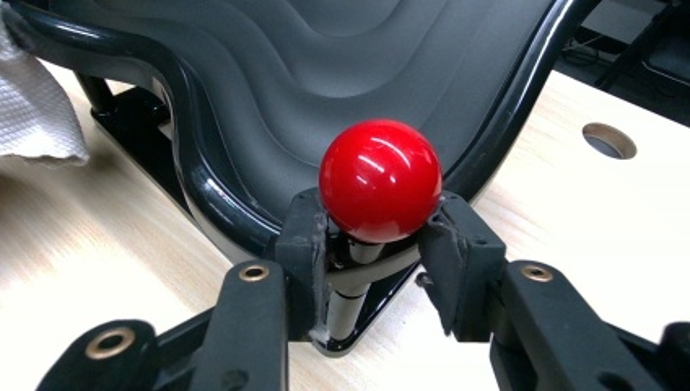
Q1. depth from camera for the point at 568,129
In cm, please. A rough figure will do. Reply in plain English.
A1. The point at 568,129 has a depth from the camera of 34 centimetres.

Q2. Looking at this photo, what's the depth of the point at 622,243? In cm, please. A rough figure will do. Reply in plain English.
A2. The depth of the point at 622,243 is 27 centimetres.

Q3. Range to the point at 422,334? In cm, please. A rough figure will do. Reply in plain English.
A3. The camera is separated from the point at 422,334 by 21 centimetres.

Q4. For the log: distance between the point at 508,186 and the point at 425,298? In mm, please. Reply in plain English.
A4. Going straight from the point at 508,186 to the point at 425,298 covers 130 millimetres.

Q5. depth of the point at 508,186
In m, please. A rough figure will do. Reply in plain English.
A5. Measured from the camera, the point at 508,186 is 0.29 metres away.

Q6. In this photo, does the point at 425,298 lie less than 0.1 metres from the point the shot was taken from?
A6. no

